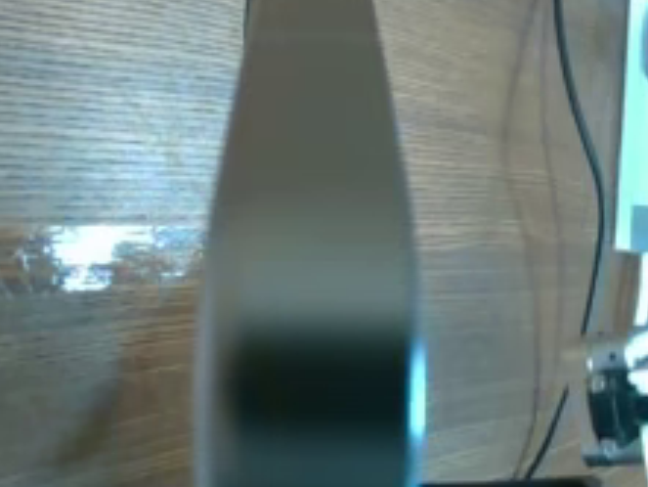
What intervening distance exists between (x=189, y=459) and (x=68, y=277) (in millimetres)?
82

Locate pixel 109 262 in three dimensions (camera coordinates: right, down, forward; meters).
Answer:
(-0.061, 0.005, 0.271)

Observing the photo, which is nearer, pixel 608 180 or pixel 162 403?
pixel 162 403

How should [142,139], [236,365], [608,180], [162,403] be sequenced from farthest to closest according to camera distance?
[608,180]
[162,403]
[142,139]
[236,365]

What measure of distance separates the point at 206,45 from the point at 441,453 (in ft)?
0.777

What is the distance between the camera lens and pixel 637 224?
0.560m

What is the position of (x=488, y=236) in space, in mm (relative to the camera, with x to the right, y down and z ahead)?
(76, -3, 447)

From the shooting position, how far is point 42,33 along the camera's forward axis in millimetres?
244

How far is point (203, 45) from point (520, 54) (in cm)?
20.4

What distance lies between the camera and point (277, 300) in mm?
53

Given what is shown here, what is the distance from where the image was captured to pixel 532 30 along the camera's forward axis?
0.452 metres

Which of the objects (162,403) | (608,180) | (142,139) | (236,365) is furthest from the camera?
(608,180)

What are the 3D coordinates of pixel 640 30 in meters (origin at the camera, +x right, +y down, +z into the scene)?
(0.176, -0.118, 0.533)

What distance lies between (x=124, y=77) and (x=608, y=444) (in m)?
0.182

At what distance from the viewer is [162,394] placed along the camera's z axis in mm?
296

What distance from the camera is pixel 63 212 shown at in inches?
10.08

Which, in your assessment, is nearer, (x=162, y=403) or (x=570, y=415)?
(x=162, y=403)

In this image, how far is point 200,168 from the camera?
29.5 centimetres

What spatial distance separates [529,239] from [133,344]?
0.257m

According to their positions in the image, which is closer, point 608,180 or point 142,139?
point 142,139

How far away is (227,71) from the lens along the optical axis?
298mm

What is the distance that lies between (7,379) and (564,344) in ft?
1.176

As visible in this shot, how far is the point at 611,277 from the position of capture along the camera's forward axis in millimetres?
574
